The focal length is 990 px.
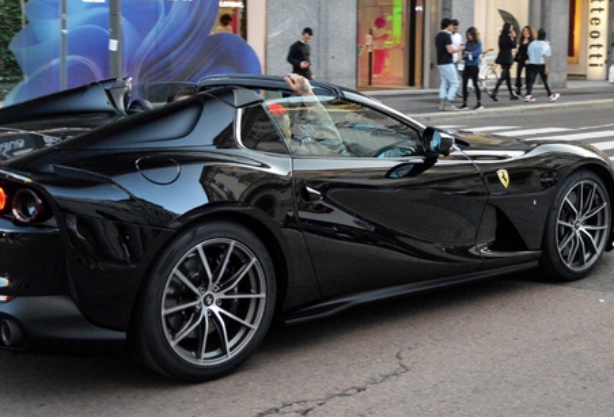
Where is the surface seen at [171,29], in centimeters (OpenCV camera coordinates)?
(-281, -373, 2046)

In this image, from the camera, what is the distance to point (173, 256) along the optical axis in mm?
4177

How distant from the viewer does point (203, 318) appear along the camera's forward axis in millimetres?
4329

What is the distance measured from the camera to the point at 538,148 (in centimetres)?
608

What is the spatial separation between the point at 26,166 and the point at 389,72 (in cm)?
2251

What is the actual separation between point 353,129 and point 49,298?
1976 mm

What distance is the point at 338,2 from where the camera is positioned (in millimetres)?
23005

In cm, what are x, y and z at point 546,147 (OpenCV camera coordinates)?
(148, -38, 613)

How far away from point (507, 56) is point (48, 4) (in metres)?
11.1

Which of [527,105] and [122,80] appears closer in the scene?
[122,80]

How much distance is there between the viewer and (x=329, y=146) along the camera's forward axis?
16.6ft

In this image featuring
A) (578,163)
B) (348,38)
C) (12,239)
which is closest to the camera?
(12,239)

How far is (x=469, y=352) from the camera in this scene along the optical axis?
4.84 metres

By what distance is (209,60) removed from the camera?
834 inches

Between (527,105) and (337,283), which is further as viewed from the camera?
(527,105)

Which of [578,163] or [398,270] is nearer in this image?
[398,270]

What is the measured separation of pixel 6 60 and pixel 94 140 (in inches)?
600

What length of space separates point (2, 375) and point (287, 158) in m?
1.64

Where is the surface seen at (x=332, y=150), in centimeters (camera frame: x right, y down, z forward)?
(13, -30, 503)

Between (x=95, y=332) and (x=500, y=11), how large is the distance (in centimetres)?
2516

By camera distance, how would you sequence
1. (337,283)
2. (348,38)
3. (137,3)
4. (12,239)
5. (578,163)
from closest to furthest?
(12,239)
(337,283)
(578,163)
(137,3)
(348,38)

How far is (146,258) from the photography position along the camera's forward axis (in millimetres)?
4090

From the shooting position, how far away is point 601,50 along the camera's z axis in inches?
1292
